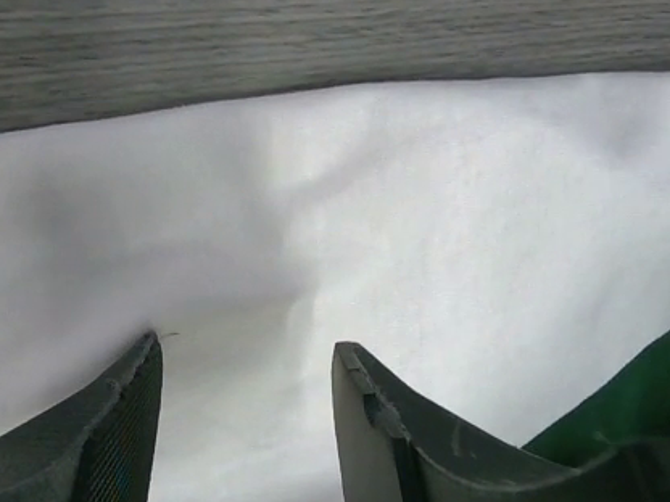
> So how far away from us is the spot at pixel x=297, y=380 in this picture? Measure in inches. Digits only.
7.0
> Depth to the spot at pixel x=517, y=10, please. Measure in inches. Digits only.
7.2
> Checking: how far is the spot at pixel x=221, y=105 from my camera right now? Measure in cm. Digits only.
14.7
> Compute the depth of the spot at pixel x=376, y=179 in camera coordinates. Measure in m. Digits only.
0.171
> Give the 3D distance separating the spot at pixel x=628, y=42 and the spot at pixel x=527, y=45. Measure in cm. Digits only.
4.0
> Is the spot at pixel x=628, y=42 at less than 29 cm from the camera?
Yep.
